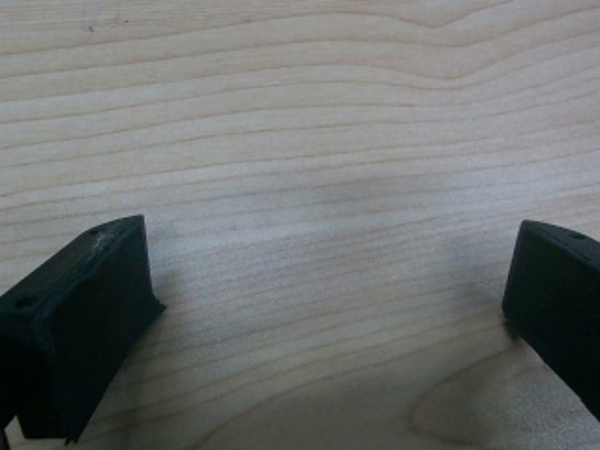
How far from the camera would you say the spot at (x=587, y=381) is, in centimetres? Looks like 6.8 cm.
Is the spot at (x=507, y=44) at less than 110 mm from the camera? no
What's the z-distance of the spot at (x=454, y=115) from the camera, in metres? Somewhere near 0.126 m.
